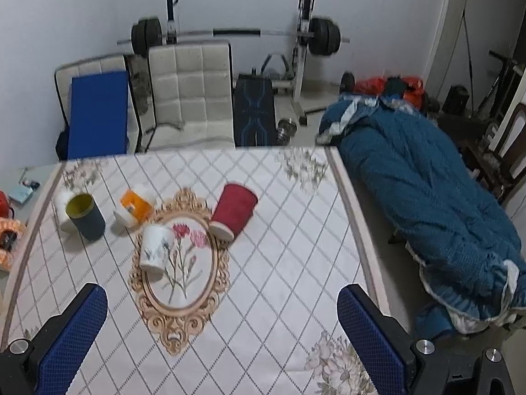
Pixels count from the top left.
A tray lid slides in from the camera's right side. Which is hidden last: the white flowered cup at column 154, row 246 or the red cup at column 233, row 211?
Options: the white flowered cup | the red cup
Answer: the white flowered cup
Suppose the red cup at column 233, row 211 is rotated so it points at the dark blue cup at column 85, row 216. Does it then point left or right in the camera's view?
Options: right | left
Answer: left
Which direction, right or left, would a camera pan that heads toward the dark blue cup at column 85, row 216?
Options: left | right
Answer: left
